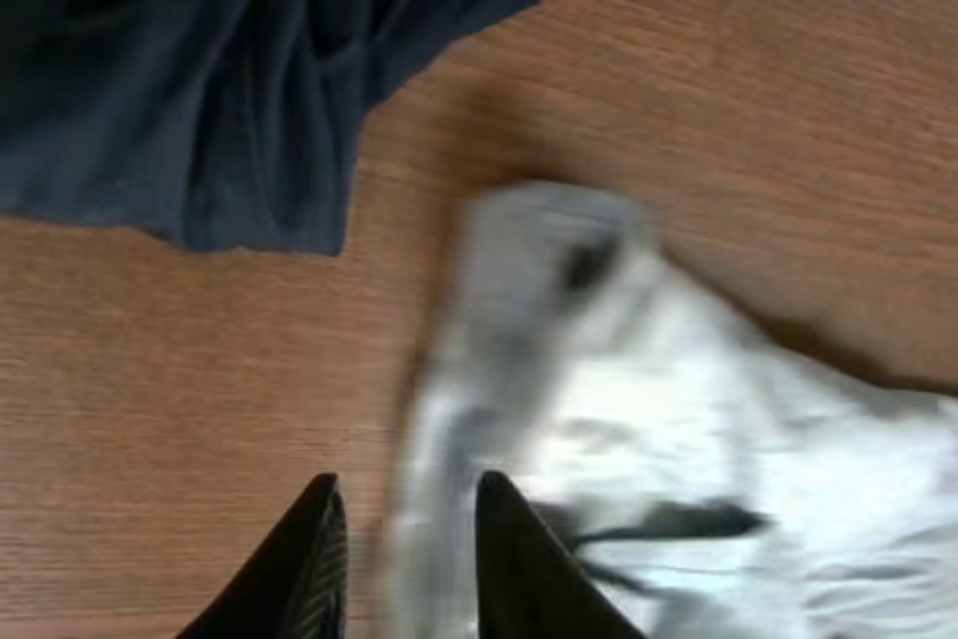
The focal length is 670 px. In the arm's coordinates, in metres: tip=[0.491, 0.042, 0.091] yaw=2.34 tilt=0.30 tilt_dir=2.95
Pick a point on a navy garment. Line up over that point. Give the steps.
Navy garment: pixel (166, 125)
Where the gripper would land: (327, 296)
Gap right in the picture ~ -0.035 m
Gap up in the picture ~ 0.050 m
Picture right, in the arm's axes = (cos(yaw), sin(yaw)) = (cos(2.34), sin(2.34)) = (-0.696, 0.718)
Picture up, in the arm's axes = (-sin(yaw), cos(yaw)) = (-0.718, -0.696)
Move = gap right * picture right + gap up * picture up = -0.035 * (-0.696, 0.718) + 0.050 * (-0.718, -0.696) = (-0.012, -0.060) m
Goal = tip + move = (0.491, 0.042) + (-0.012, -0.060) = (0.479, -0.018) m
Length of the move = sqrt((-0.012)**2 + (-0.060)**2) = 0.061 m
Lined up before moving (within 0.02 m)? 0.061 >= 0.02, so no
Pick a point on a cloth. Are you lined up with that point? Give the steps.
Cloth: pixel (785, 503)
Where the gripper would land: (327, 296)
Gap right in the picture ~ 0.176 m
Gap up in the picture ~ -0.098 m
Picture right, in the arm's axes = (cos(yaw), sin(yaw)) = (cos(2.34), sin(2.34)) = (-0.696, 0.718)
Picture up, in the arm's axes = (-sin(yaw), cos(yaw)) = (-0.718, -0.696)
Move = gap right * picture right + gap up * picture up = 0.176 * (-0.696, 0.718) + (-0.098) * (-0.718, -0.696) = (-0.052, 0.195) m
Goal = tip + move = (0.491, 0.042) + (-0.052, 0.195) = (0.439, 0.237) m
Length of the move = sqrt((-0.052)**2 + 0.195**2) = 0.202 m
Lined up (within 0.02 m)? 0.202 >= 0.02, so no
